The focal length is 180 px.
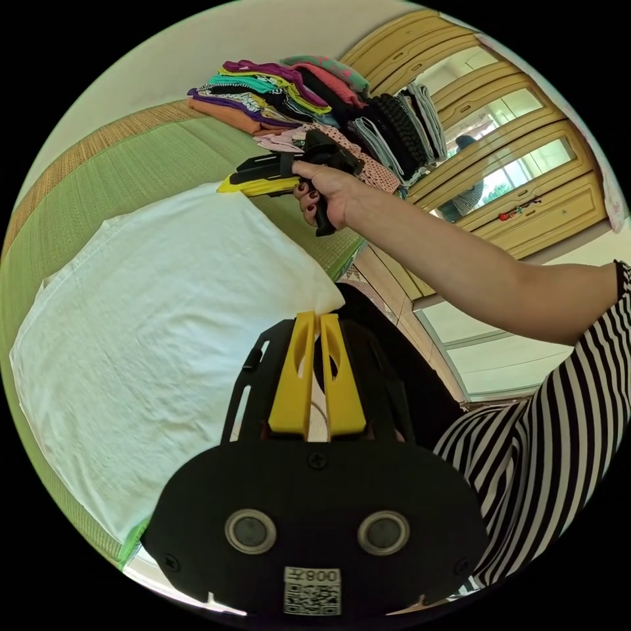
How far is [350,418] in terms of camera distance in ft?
0.21

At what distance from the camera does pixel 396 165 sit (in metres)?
0.84

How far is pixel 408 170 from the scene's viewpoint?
894 millimetres

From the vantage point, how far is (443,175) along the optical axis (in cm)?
104.5

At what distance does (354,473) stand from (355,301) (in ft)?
1.67

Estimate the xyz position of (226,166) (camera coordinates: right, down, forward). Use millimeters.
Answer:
(-313, -528, 459)

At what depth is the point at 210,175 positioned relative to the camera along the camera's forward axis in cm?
42.4

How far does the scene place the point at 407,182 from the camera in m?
0.98

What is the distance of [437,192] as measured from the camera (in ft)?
3.93

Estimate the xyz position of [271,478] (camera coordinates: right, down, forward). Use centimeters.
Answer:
(-1.3, 4.7, 4.2)

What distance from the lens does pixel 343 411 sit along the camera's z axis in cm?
6.7

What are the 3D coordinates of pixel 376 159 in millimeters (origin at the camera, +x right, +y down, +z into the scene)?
(352, -941, 805)

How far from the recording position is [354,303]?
52.2 centimetres
